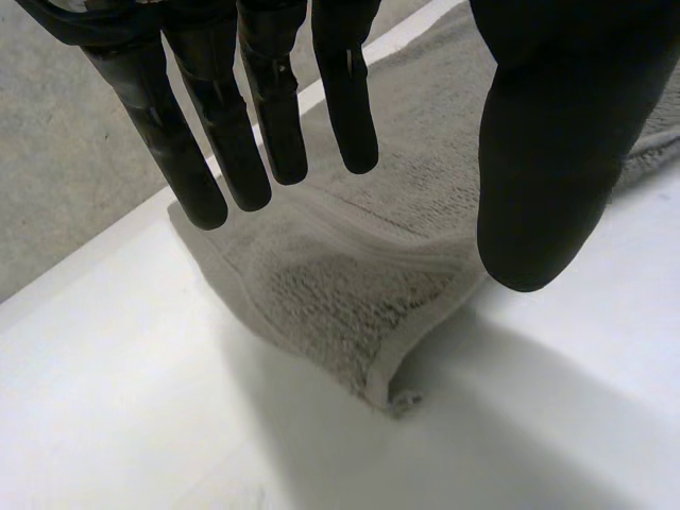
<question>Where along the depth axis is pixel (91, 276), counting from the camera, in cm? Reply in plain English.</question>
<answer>About 51.0 cm from the camera.</answer>
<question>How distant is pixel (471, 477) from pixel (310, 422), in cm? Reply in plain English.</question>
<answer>Roughly 10.3 cm in a straight line.</answer>
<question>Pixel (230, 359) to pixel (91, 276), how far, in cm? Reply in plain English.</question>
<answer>It's about 28.7 cm.</answer>
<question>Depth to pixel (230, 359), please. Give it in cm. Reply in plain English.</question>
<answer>It's about 33.2 cm away.</answer>
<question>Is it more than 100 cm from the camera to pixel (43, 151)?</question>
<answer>no</answer>
